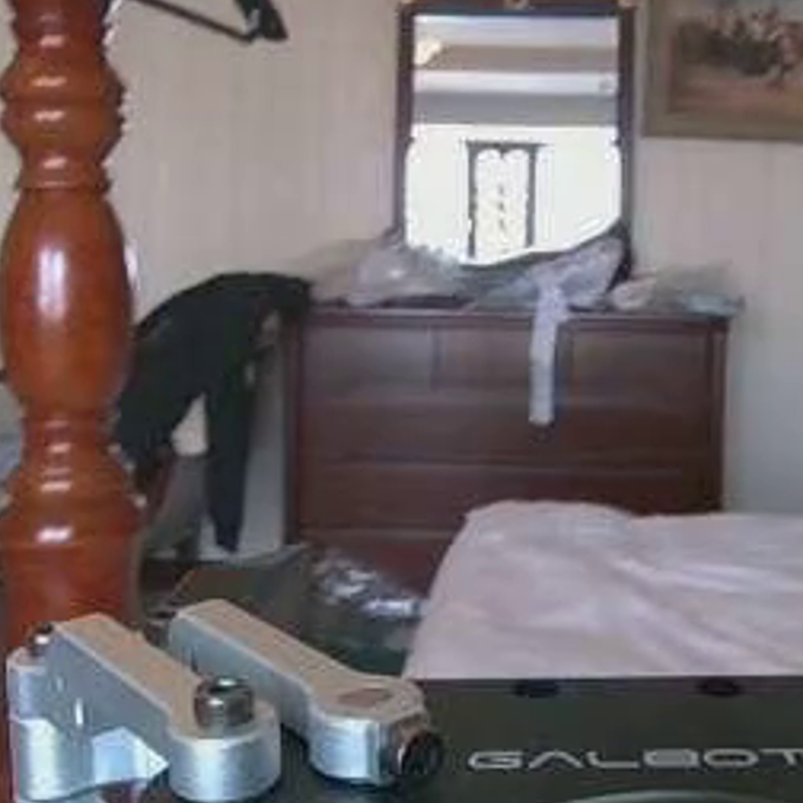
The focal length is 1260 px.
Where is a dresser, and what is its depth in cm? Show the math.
Position in the image: (412, 431)
Opposite edges: (289, 444), (722, 452)
Size in pixels = √((722 - 289)² + (452 - 444)²) = 433 px
Actual size ≈ 114.5 cm
Depth = focal length · actual size / size in pixels = 1260 · 114.5 / 433 = 333.2 cm
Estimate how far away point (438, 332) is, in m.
3.313
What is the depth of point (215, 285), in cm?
307.0
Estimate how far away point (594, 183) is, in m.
3.745
